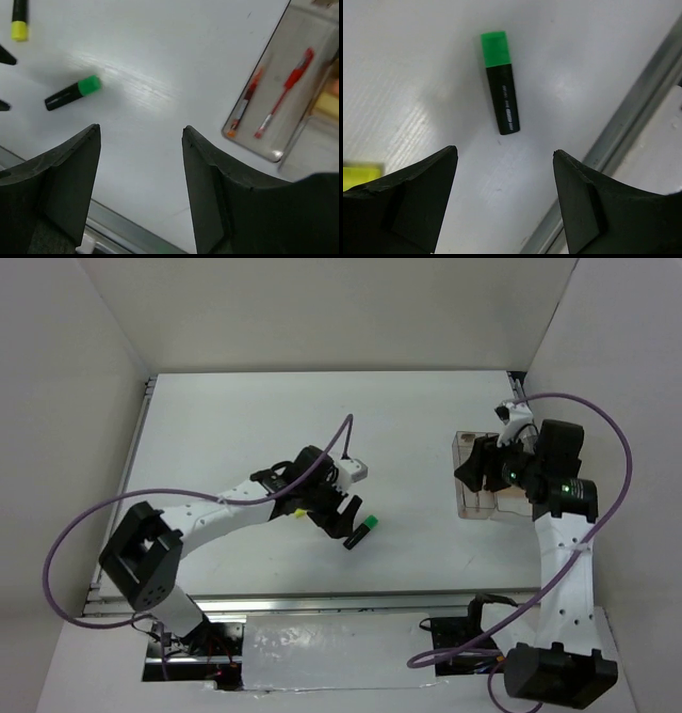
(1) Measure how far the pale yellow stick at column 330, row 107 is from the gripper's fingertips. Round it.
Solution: 31 centimetres
